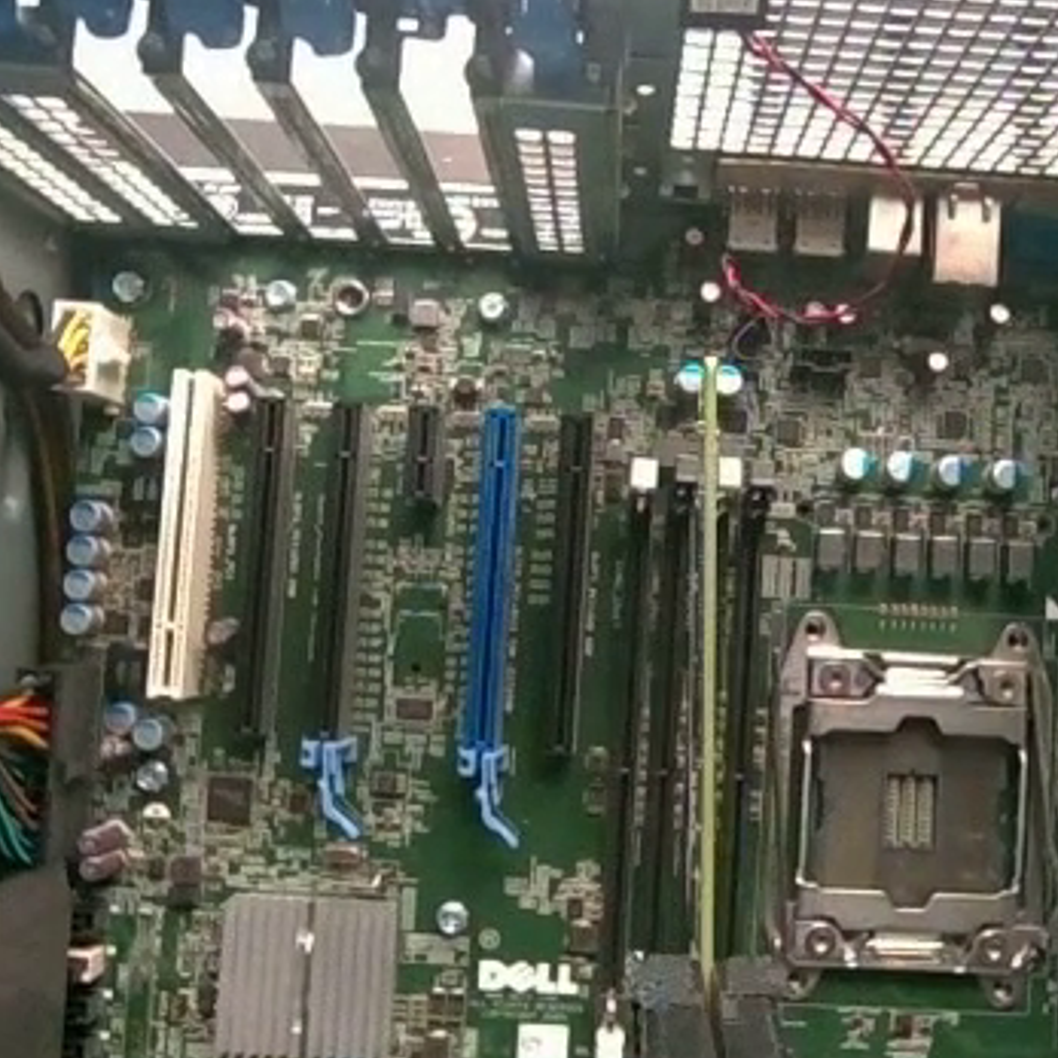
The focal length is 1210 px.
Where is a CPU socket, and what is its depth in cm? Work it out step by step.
Location: (910, 775)
Edges: (913, 654), (913, 971)
Span in the image = 971 − 654 = 317 px
Actual span ≈ 8.4 cm
Distance = focal length × actual span / span in the image = 1210 × 8.4 / 317 = 32.1 cm
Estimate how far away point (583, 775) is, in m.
0.324
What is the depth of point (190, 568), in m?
0.312
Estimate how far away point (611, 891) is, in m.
0.321
